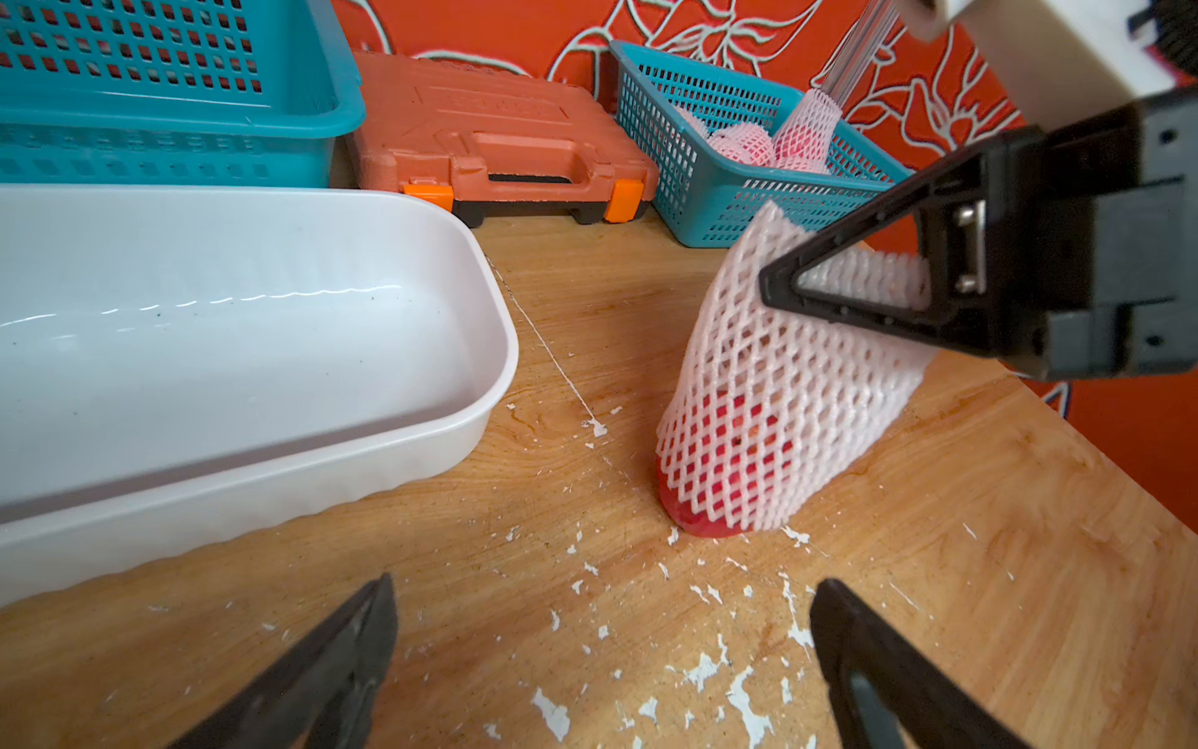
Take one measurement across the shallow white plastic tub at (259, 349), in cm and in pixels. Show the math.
True span ≈ 16.1 cm
Edge pixels: (258, 190), (258, 528)
Apparent span = 528 - 190 = 338 px
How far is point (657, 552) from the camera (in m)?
0.23
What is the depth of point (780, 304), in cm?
17.4
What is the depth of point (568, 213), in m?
0.42
